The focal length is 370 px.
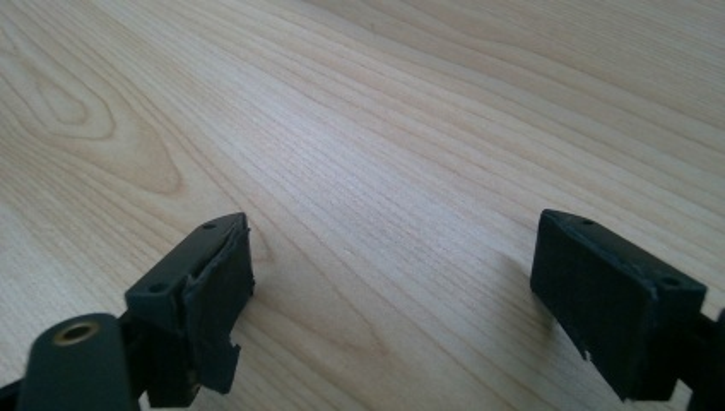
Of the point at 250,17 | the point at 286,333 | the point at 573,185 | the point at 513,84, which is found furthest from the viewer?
the point at 250,17

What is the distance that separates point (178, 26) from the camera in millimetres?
153

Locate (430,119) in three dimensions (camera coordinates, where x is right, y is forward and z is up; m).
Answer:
(0.024, 0.128, 0.030)

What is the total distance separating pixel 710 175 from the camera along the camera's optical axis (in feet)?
0.380

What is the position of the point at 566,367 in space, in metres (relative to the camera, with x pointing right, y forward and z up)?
(0.050, 0.090, -0.039)

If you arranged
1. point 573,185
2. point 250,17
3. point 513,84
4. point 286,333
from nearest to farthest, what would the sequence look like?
point 286,333
point 573,185
point 513,84
point 250,17

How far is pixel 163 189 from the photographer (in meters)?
0.115

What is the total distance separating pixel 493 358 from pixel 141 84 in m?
0.148

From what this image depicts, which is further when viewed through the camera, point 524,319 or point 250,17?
point 250,17

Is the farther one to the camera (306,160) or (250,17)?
(250,17)

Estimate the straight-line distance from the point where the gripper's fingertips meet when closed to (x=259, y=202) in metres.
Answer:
0.041

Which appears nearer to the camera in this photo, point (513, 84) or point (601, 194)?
point (601, 194)

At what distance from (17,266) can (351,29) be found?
0.448 feet

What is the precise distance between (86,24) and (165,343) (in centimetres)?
15.9

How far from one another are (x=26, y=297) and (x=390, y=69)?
5.24 inches

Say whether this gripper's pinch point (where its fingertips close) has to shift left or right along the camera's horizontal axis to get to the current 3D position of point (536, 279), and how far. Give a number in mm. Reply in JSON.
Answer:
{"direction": "right", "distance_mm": 37}

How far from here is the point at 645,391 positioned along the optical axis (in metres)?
0.062

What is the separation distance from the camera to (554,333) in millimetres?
94

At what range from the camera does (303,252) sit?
105mm

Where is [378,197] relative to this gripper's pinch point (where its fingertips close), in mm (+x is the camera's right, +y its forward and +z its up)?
(-4, 1, 11)

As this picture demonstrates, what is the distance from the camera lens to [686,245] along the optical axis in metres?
0.105

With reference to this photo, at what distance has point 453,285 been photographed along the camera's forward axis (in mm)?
100

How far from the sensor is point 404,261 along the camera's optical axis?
0.340 feet

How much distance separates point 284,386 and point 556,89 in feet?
0.432

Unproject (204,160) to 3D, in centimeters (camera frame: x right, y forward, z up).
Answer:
(-5.1, 12.0, 1.5)

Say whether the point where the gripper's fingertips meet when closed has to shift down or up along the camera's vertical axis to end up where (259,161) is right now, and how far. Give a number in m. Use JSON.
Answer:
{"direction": "up", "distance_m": 0.023}

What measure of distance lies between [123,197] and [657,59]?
197 millimetres
